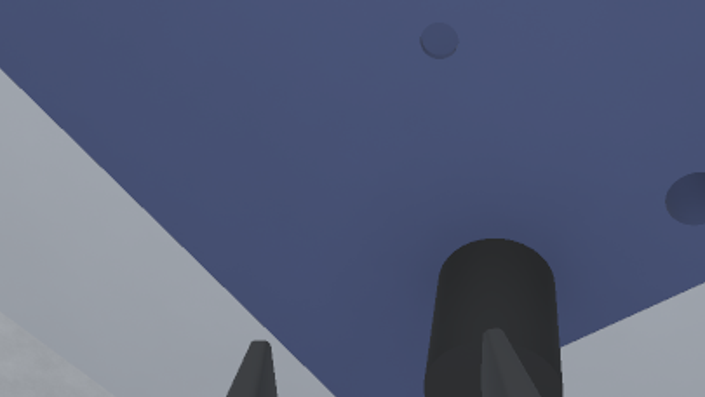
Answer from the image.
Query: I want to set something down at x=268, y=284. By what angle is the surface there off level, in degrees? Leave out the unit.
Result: 0
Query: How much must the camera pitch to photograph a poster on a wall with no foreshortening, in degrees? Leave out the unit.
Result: 57
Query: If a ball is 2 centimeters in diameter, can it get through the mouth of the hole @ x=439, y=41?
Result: no
